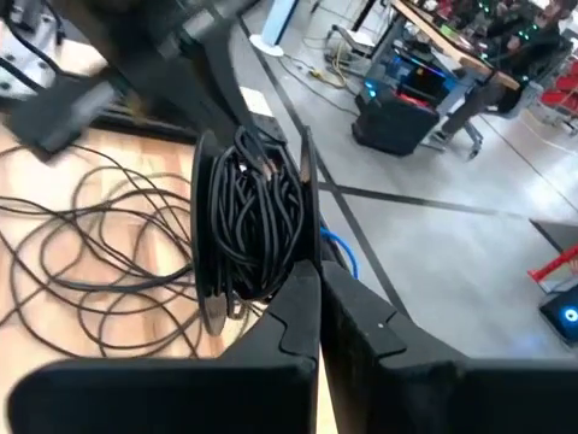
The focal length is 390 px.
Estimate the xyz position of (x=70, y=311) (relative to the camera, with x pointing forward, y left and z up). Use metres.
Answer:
(0.284, 0.163, -0.070)

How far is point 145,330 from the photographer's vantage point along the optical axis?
30.1 centimetres

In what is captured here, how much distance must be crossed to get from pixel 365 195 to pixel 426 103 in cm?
106.5

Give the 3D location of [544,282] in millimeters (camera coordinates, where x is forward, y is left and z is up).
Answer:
(2569, -1679, -431)

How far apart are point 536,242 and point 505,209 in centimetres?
34.2

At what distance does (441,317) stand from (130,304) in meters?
1.79

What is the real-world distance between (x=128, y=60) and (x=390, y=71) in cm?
338.9

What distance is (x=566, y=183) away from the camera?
4.50 m

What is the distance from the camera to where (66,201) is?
0.35 metres

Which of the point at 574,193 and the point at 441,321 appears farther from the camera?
the point at 574,193

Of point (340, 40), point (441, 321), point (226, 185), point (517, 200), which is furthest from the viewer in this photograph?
point (340, 40)

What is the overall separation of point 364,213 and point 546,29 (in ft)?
6.92

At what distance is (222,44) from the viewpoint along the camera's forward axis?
0.710ft

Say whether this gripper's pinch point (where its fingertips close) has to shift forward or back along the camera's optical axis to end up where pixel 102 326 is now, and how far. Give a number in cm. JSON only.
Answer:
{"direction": "forward", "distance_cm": 17.8}

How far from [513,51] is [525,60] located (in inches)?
6.20

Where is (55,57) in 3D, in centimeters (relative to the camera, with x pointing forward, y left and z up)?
(48.0, 29.6, 20.2)

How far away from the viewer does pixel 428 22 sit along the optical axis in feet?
9.42

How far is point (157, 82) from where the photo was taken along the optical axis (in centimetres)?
20.2

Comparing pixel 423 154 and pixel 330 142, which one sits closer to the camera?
pixel 330 142

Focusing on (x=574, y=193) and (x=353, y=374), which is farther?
(x=574, y=193)

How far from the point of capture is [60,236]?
321mm

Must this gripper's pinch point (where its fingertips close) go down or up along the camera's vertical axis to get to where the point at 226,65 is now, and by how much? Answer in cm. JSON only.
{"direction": "up", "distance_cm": 10.5}

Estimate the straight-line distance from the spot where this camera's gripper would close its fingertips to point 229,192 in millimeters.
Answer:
37

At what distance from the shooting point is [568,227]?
3.55 m

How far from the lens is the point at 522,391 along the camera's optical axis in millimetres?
34

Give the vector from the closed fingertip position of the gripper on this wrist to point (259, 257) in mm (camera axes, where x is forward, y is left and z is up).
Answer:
(7, 17, 6)

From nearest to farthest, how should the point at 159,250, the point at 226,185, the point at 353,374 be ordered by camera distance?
the point at 353,374, the point at 226,185, the point at 159,250
